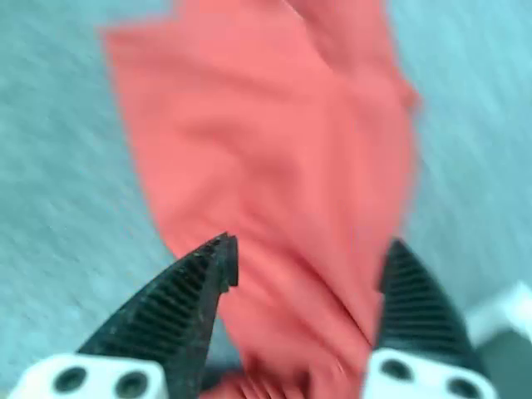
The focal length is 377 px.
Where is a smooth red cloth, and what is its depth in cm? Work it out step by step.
Pixel: (275, 166)
Opposite edges: (147, 199), (405, 199)
Size in pixels = 405 - 147 = 258 px
Physical size: about 16.3 cm
Distance from the camera = focal length * physical size / size in pixels = 377 * 16.3 / 258 = 23.8 cm
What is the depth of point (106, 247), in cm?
23.6
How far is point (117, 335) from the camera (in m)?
0.085
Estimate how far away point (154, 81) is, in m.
0.212
